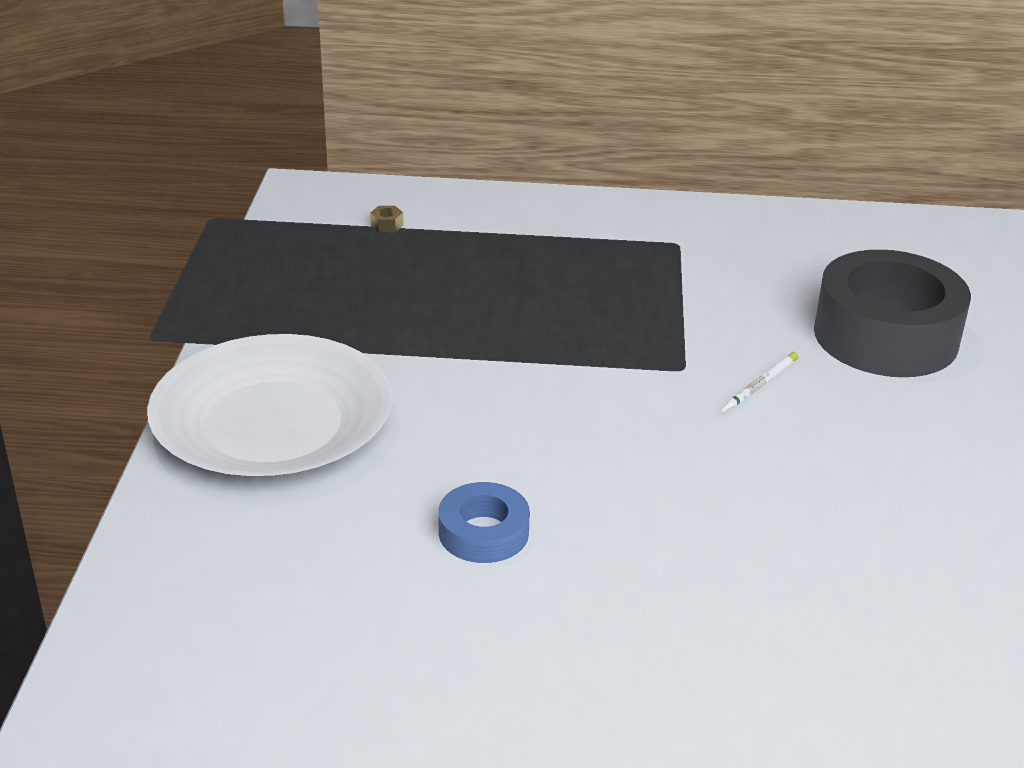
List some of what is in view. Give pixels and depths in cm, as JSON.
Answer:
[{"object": "pen", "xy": [761, 380], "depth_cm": 110.5}]

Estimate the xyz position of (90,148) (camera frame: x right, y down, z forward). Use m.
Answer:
(-0.952, -0.532, 3.280)

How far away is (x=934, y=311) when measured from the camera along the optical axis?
111.3cm

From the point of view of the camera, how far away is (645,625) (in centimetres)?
89.7

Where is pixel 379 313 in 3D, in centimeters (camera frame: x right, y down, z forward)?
(-10.8, -5.7, 118.2)

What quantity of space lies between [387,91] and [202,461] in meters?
0.805

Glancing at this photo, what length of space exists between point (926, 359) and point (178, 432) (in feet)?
1.851

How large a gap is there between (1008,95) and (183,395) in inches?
40.83

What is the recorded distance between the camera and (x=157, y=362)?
2.590 m

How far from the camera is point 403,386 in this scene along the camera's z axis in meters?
1.100

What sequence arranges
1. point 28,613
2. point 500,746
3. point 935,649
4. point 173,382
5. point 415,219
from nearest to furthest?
point 500,746, point 935,649, point 173,382, point 415,219, point 28,613

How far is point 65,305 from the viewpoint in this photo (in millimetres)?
2738

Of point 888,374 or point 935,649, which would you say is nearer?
point 935,649

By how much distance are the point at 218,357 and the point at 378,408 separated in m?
0.140

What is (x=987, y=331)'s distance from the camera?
3.874 ft

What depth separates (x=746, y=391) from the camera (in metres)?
1.093

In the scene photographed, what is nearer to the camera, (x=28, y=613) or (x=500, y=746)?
(x=500, y=746)

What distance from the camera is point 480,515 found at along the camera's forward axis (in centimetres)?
97.7
